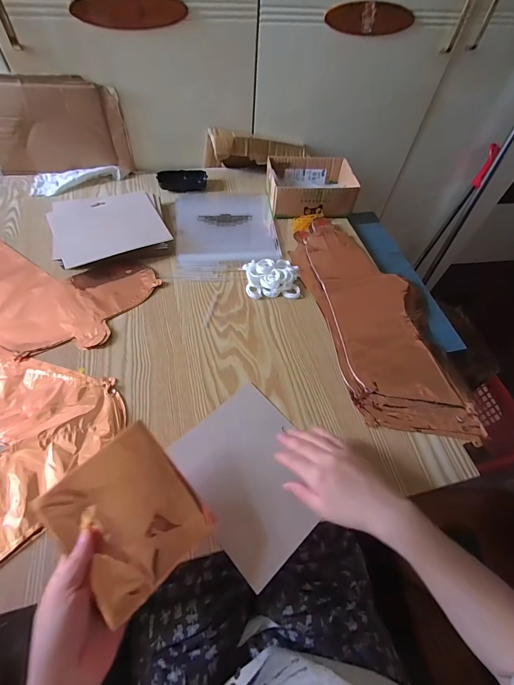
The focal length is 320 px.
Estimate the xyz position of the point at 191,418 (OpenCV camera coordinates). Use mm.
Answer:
(-92, 107, 450)

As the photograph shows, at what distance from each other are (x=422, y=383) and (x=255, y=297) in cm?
31.0

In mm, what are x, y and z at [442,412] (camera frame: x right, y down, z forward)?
(279, 105, 479)

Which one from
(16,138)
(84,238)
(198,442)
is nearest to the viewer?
(198,442)

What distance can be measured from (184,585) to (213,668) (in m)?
0.093

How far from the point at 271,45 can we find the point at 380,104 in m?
0.312

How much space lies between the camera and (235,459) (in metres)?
0.413

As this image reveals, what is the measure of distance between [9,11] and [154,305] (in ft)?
1.768

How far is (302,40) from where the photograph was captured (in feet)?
2.182

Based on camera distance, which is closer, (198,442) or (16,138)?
(198,442)

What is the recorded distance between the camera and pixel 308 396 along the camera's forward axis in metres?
0.481

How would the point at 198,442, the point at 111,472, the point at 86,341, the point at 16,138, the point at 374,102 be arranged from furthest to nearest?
the point at 374,102, the point at 16,138, the point at 86,341, the point at 198,442, the point at 111,472

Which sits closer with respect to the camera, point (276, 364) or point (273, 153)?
point (276, 364)

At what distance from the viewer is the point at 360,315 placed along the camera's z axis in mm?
570

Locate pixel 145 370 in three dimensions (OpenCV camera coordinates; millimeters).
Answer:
(-170, 43, 488)

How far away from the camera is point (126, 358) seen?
49.6cm

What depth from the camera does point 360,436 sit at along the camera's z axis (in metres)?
0.451

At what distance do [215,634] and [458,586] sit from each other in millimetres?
296

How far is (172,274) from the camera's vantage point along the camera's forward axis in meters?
0.598

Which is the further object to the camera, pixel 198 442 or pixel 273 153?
pixel 273 153

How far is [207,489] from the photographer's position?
391 mm

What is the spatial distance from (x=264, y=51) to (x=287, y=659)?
0.991 meters

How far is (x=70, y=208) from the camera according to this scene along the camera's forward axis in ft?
2.095
